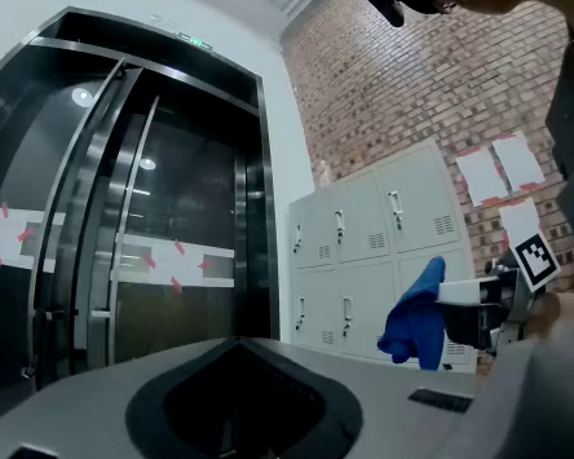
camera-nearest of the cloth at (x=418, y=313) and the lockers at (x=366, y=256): the cloth
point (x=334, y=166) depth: 1.6 metres
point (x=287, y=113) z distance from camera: 1.8 metres
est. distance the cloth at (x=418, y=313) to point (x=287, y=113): 2.0 metres
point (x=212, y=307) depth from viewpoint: 1.0 metres
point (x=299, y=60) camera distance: 2.1 metres
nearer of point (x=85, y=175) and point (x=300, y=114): point (x=85, y=175)
